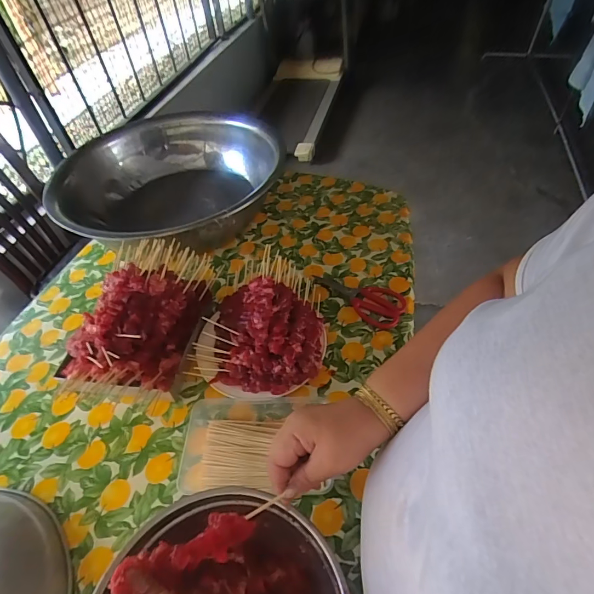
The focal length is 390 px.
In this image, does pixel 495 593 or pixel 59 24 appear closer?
pixel 495 593

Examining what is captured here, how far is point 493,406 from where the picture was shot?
22.1 centimetres

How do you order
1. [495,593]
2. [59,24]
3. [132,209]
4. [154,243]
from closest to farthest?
[495,593] < [154,243] < [132,209] < [59,24]

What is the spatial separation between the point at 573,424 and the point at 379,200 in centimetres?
100.8

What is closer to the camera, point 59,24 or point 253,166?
point 253,166

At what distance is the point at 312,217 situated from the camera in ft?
3.599

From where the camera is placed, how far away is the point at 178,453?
667 mm

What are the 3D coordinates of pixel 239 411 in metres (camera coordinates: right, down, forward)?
(-0.103, 0.205, 0.708)

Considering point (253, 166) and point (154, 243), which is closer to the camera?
point (154, 243)

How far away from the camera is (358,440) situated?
376 millimetres

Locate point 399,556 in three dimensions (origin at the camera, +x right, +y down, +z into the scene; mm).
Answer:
(78, 196, 298)

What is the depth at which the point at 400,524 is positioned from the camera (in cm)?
30.8

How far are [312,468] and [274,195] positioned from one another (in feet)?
3.041

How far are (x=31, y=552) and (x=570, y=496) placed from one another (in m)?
0.675

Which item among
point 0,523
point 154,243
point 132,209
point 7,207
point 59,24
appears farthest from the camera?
point 59,24

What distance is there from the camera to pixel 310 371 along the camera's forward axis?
712mm

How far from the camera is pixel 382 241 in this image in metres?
1.006

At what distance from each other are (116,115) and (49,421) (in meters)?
1.862

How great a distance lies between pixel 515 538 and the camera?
0.183m

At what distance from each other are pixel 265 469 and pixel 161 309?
34.2 centimetres

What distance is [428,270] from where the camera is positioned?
6.490ft

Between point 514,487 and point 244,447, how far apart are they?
1.691ft

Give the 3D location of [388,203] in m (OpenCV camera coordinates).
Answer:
(0.258, -0.264, 1.115)
